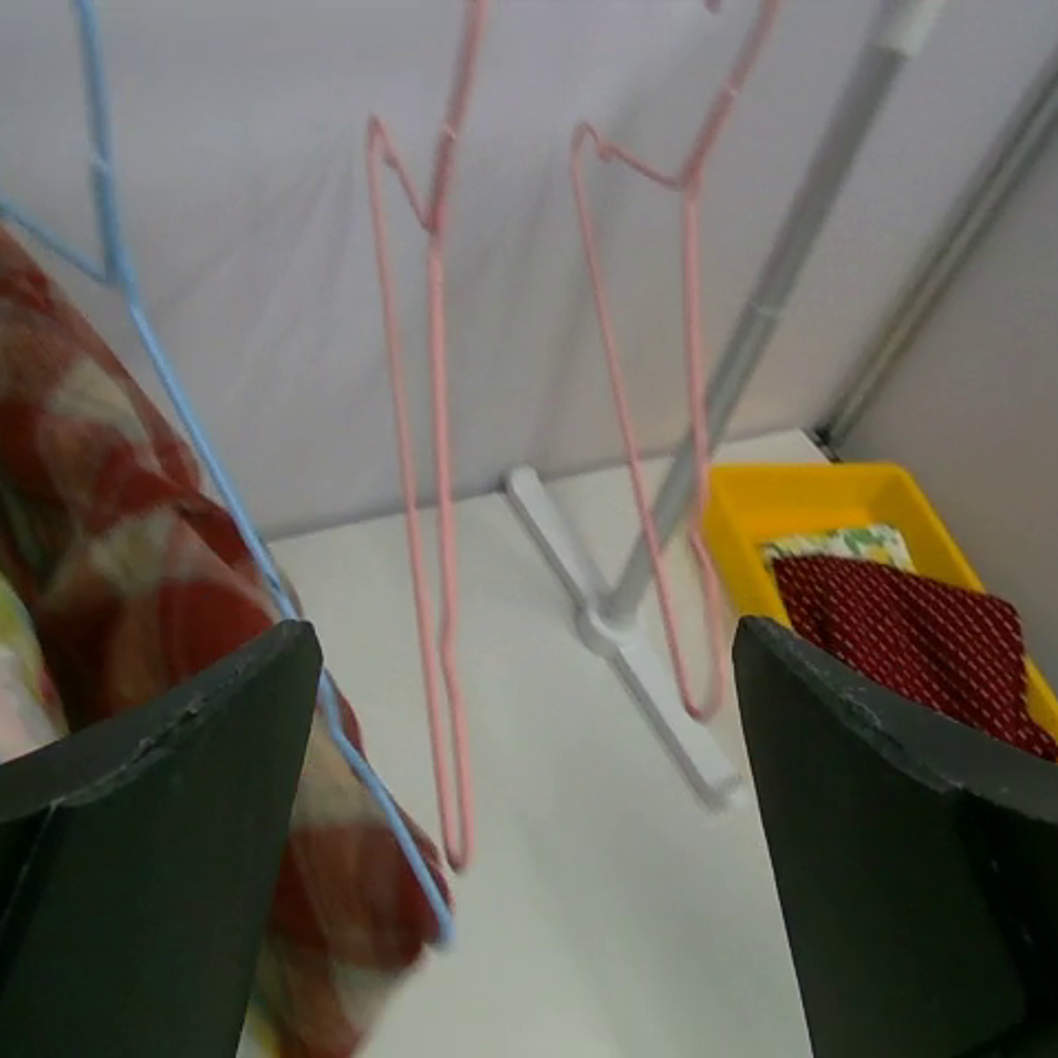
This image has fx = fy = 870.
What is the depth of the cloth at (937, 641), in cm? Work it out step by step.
True span ≈ 24.1 cm
Edges: (774, 569), (1026, 681)
Apparent span = sqrt((1026 - 774)^2 + (681 - 569)^2) = 276 px
Distance = focal length * true span / apparent span = 870 * 24.1 / 276 = 76.0 cm
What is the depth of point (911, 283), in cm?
93.1
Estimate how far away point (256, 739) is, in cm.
11.7
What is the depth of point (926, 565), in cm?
87.8
